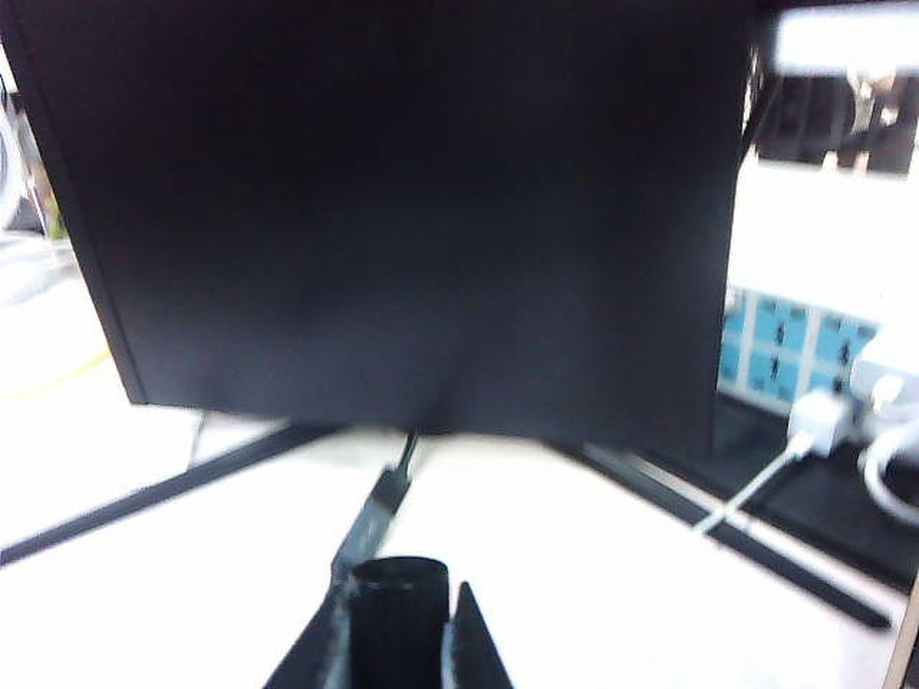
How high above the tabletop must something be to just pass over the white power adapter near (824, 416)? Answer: 3.0 centimetres
